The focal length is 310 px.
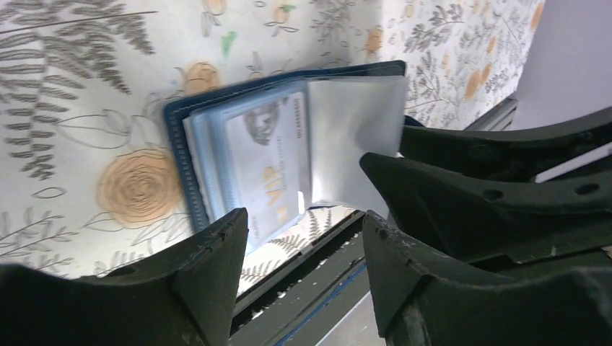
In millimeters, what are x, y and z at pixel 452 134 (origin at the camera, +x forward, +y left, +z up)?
(196, -92, 27)

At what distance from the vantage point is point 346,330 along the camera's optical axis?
396mm

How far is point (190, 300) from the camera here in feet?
0.253

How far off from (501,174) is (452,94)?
0.211 meters

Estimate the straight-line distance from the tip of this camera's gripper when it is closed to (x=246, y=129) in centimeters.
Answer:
5.3

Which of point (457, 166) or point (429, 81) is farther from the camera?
point (429, 81)

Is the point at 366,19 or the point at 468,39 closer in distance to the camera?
the point at 366,19

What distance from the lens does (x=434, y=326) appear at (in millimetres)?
63

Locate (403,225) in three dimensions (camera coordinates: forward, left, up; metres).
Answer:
(0.192, -0.060, -0.030)

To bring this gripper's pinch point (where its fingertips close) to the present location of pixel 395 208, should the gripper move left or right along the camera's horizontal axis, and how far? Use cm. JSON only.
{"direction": "right", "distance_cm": 5.7}

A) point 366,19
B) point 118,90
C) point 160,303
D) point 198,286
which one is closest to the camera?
point 160,303

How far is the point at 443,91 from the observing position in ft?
1.136

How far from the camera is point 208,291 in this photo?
0.090m

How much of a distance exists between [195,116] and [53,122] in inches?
2.05

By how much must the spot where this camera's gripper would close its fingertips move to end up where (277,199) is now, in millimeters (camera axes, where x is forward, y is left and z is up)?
(46, 17, 4)

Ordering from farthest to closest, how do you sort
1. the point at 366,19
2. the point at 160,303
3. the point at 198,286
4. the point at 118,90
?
the point at 366,19
the point at 118,90
the point at 198,286
the point at 160,303

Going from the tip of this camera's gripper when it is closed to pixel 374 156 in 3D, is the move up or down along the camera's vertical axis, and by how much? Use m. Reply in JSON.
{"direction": "up", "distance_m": 0.031}

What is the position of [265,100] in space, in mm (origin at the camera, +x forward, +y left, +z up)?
(162, 22, 40)

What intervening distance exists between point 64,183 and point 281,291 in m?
0.189

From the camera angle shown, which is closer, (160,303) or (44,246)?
(160,303)

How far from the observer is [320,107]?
0.189 meters

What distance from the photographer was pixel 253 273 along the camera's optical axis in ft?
0.752

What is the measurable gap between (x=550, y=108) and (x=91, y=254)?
28.19 inches

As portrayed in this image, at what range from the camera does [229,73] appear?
15.7 centimetres

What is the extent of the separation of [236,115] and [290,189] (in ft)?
0.219

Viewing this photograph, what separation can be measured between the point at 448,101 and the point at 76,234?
0.371 m

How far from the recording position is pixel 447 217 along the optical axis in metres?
0.169
